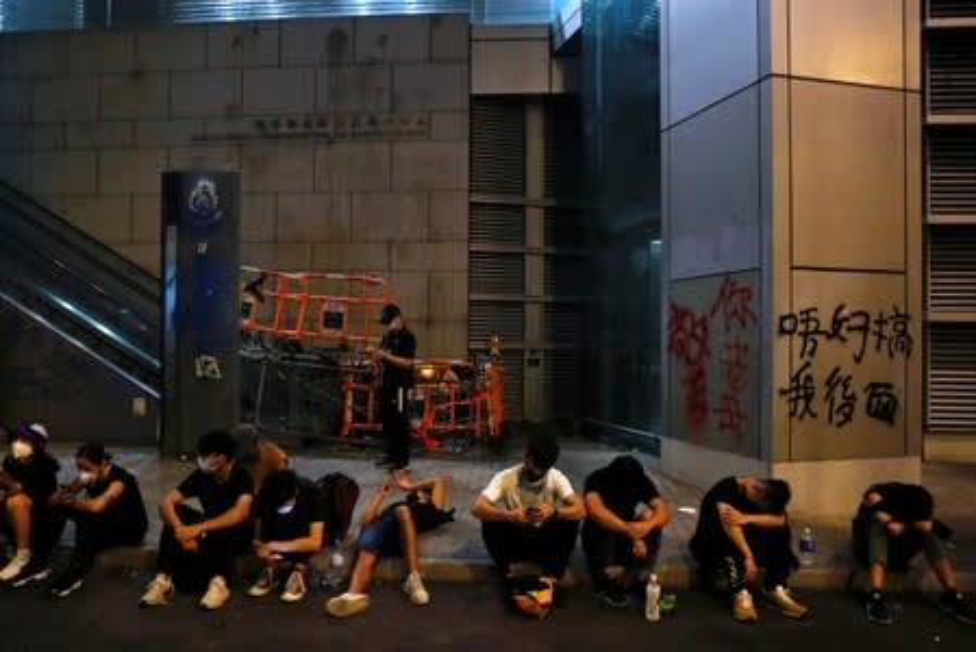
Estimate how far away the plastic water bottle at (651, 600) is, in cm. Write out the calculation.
Edges: (653, 573), (652, 621)
Actual size ≈ 30.6 cm
Apparent size = √((653 − 652)² + (621 − 573)²) = 48 px
Focal length ≈ 850 px
Distance = focal length × actual size / apparent size = 850 × 30.6 / 48 = 541.9 cm
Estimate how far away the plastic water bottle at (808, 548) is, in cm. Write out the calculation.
Edges: (807, 526), (807, 565)
Actual size ≈ 28.5 cm
Apparent size = 565 − 526 = 39 px
Distance = focal length × actual size / apparent size = 850 × 28.5 / 39 = 621.2 cm
